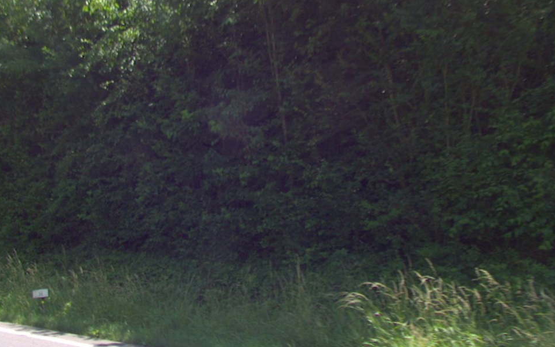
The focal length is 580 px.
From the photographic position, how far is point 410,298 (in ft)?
30.7

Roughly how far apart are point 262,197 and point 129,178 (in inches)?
171

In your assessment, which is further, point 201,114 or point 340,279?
point 201,114

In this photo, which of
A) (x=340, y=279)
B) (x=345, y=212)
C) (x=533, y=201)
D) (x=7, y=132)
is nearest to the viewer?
(x=533, y=201)

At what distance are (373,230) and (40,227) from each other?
10278 mm

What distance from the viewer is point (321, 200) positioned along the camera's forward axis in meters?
11.9

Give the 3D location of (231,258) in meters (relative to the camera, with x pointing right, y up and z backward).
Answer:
(-0.99, -1.78, -12.39)

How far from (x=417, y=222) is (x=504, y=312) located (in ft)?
9.04

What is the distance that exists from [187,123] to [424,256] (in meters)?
6.10

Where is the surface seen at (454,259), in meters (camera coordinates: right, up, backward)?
(3.06, -1.48, -10.70)

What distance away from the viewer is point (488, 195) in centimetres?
983

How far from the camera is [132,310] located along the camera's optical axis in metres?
9.29

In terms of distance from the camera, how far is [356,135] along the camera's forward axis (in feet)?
42.1

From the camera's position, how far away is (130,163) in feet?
45.4

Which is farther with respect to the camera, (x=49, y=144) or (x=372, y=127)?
(x=49, y=144)

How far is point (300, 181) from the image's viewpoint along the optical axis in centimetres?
1166

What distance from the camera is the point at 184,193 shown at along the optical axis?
1331 centimetres

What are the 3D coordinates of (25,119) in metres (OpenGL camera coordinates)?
(-7.32, 1.58, -16.17)

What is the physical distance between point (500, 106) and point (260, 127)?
514 centimetres

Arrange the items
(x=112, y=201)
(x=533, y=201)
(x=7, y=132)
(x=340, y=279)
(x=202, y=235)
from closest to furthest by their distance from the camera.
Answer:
(x=533, y=201) → (x=340, y=279) → (x=202, y=235) → (x=112, y=201) → (x=7, y=132)

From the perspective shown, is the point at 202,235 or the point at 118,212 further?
the point at 118,212

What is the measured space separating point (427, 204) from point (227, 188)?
3.87m

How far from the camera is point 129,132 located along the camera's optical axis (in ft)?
44.7
